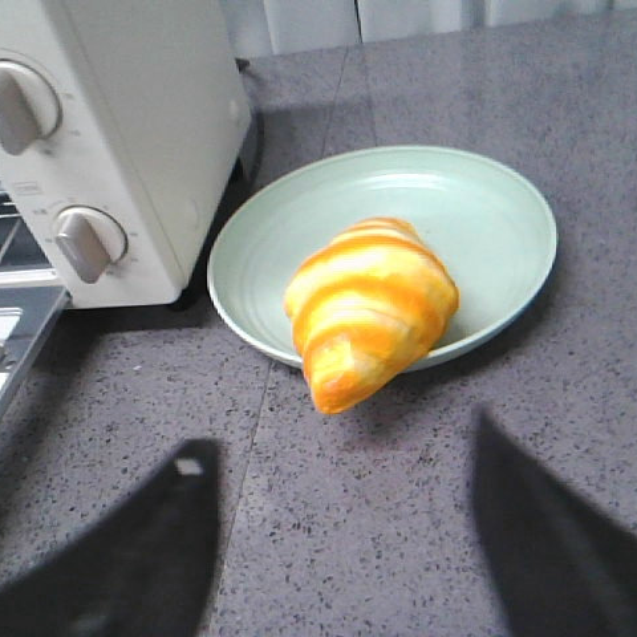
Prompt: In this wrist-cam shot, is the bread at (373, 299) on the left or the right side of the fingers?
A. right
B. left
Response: A.

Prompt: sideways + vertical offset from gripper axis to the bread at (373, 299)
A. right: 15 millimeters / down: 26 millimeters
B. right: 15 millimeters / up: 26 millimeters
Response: A.

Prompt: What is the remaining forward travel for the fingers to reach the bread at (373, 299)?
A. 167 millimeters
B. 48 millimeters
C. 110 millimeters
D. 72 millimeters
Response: A.

